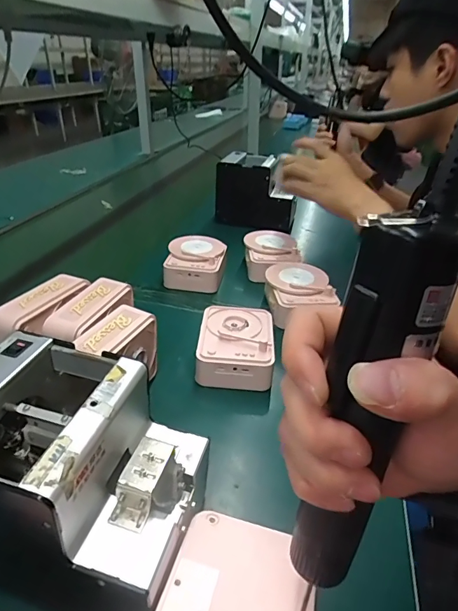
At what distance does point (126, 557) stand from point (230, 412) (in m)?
0.24

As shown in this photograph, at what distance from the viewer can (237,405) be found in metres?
0.50

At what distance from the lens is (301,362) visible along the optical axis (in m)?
0.18

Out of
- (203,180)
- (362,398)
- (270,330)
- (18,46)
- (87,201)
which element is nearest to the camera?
(362,398)

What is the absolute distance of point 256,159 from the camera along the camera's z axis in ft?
3.31

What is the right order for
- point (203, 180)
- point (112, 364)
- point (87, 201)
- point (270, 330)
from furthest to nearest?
point (203, 180)
point (87, 201)
point (270, 330)
point (112, 364)

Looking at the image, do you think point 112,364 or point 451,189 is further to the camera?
point 112,364

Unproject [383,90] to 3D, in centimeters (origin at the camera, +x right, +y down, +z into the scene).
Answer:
(27.2, -37.9, 72.8)

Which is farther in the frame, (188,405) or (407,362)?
(188,405)

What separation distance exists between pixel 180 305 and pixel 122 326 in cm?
23.0

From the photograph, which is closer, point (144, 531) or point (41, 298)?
point (144, 531)

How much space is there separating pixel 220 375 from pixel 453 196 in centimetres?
38.2

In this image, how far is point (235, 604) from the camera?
0.876 ft

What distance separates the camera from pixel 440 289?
14.9cm

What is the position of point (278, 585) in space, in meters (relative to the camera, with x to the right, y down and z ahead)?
(0.034, 0.191, 0.280)

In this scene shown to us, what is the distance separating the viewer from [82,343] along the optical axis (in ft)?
1.36

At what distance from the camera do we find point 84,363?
0.34 m

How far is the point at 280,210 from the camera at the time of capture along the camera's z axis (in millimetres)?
963

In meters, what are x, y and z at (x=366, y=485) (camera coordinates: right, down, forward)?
(0.059, 0.078, 0.178)

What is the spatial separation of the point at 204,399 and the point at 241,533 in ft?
0.67

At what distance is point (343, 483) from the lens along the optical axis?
0.586ft

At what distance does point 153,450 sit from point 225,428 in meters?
0.18

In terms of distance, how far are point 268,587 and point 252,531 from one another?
1.64 inches
